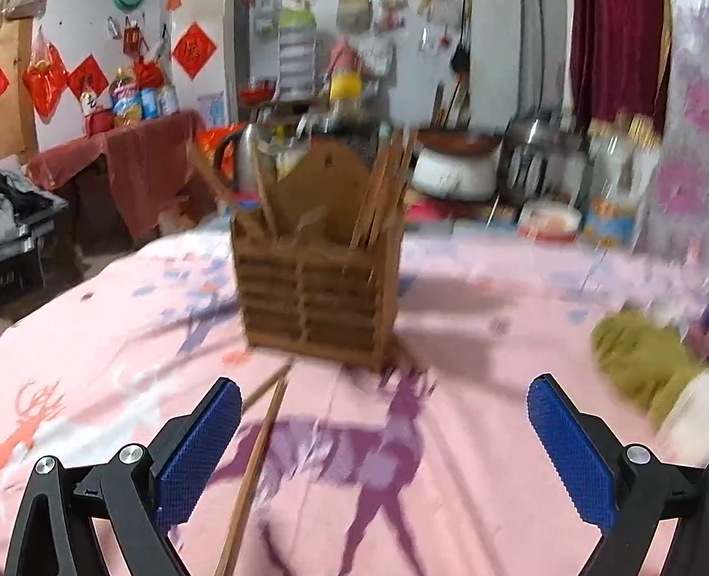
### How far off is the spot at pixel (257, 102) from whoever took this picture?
~1938 mm

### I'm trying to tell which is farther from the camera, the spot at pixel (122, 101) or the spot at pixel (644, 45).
the spot at pixel (122, 101)

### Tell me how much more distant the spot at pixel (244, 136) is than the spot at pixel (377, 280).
~711 mm

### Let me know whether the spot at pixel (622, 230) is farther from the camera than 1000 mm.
no

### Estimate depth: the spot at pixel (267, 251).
~296 mm

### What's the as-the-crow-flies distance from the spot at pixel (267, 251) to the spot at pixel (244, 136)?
~861 mm

